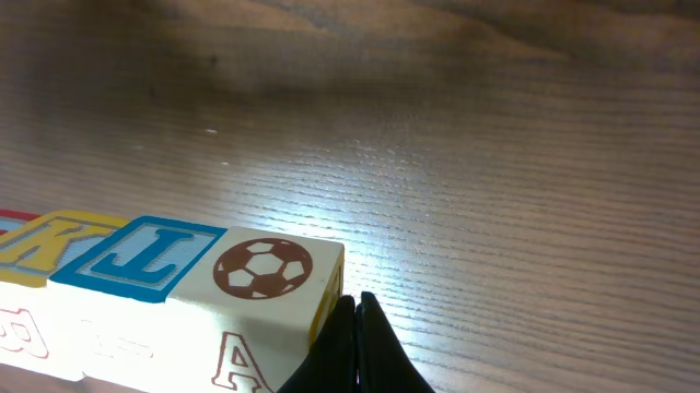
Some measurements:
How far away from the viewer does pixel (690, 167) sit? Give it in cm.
around 15 centimetres

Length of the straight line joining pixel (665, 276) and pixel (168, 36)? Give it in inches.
around 10 inches

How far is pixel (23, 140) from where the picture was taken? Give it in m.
around 0.20 metres

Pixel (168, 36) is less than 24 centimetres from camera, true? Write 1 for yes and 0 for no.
1

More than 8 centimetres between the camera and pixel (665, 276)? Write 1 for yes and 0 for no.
1

